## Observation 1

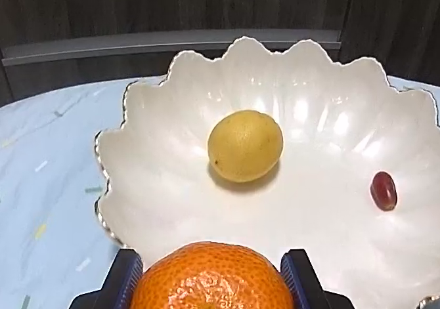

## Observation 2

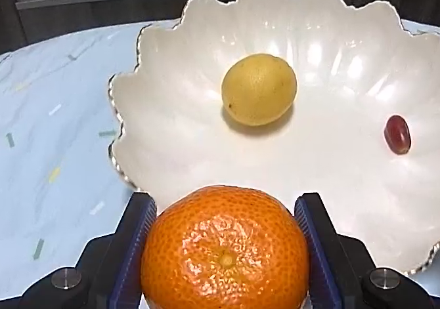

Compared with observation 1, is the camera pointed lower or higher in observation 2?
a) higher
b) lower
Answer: b) lower
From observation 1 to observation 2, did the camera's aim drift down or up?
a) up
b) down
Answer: b) down
